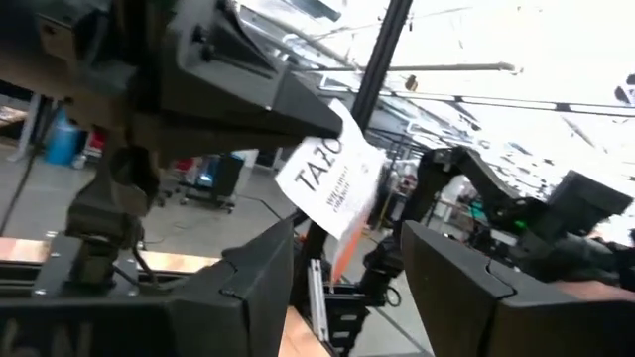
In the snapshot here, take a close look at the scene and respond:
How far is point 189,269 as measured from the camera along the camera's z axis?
0.649 metres

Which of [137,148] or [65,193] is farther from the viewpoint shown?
[65,193]

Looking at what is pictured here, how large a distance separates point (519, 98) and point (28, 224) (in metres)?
5.173

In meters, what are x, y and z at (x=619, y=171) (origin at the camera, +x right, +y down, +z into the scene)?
(3.647, -0.127, 3.873)

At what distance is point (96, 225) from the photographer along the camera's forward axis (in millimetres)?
431

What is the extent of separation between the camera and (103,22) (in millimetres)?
106

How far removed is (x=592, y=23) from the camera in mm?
3057

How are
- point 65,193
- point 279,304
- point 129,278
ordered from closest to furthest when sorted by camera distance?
1. point 279,304
2. point 129,278
3. point 65,193

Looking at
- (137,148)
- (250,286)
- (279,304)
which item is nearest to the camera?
(250,286)

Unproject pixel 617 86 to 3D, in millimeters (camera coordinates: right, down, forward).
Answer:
(3196, -1018, 3420)

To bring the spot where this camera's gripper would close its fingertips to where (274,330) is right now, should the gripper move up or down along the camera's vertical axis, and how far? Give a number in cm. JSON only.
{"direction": "down", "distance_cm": 1.9}

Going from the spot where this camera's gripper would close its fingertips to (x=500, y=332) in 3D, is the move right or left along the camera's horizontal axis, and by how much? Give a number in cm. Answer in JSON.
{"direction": "right", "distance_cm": 2.2}

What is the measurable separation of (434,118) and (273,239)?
5.183 meters

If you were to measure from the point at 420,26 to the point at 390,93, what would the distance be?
3.534 ft

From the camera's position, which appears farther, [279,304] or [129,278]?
[129,278]

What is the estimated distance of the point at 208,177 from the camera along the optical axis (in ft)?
12.494

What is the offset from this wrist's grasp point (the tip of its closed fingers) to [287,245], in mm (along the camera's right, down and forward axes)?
(-19, -1, -19)

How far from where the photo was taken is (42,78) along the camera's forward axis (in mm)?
112

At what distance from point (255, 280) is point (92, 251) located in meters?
0.506

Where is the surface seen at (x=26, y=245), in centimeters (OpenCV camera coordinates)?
(-48.7, 10.6, 52.7)

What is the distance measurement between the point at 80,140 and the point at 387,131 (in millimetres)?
3899

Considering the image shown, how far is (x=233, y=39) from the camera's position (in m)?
0.130

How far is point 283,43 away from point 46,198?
371.9 cm

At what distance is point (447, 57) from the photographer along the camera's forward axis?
4.250 metres

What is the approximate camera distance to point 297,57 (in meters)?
5.088

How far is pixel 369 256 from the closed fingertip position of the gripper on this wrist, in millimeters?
750

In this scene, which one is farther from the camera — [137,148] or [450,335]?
[137,148]
